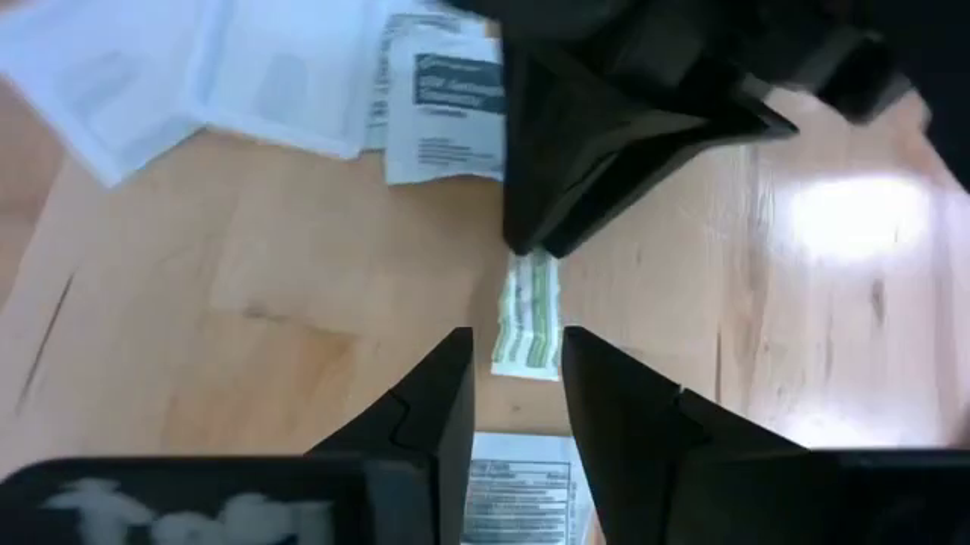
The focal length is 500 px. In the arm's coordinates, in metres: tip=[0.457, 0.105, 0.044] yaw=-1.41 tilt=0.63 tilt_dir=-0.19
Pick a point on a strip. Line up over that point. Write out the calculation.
Strip: pixel (531, 324)
Where the gripper would land: (476, 365)
Offset right in the picture ≈ 0.019 m
Offset up in the picture ≈ 0.014 m
Picture right, in the arm's axes = (cos(yaw), sin(yaw)) = (cos(-1.41), sin(-1.41)) = (0.160, -0.987)
Picture up, in the arm's axes = (-sin(yaw), cos(yaw)) = (0.987, 0.160)
Move = offset right × picture right + offset up × picture up = 0.019 × (0.160, -0.987) + 0.014 × (0.987, 0.160) = (0.017, -0.017) m
New position = tip + move = (0.457, 0.105) + (0.017, -0.017) = (0.474, 0.088) m
Distance to move = √(0.017² + (-0.017)²) = 0.024 m
Lined up already (within 0.02 m)? 0.024 ≥ 0.02, so no
